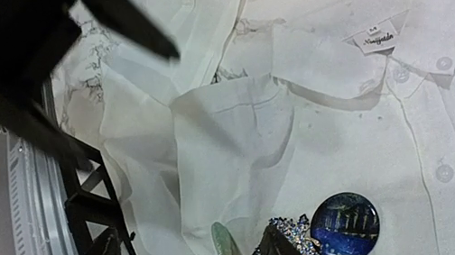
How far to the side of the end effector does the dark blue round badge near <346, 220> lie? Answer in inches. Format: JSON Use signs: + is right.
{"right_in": 3.7}
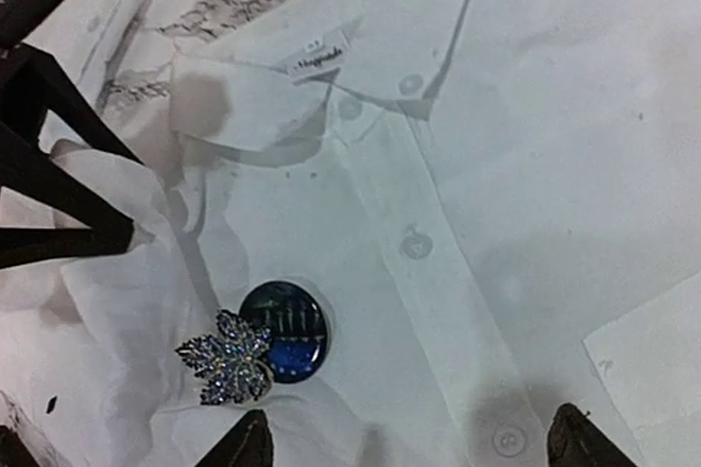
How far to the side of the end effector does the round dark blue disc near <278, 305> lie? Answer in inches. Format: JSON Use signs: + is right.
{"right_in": -2.1}
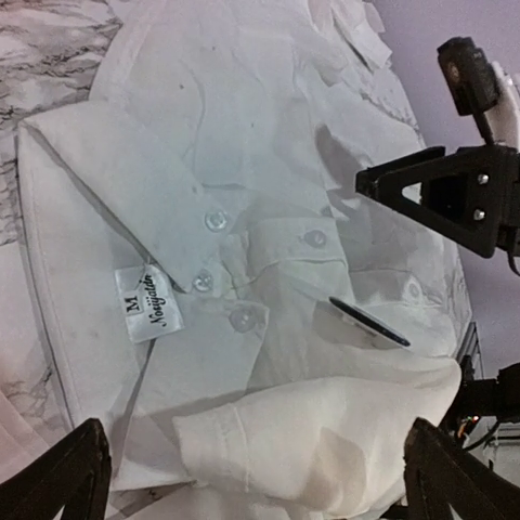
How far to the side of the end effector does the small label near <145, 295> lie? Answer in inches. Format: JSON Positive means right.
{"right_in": -1.9}
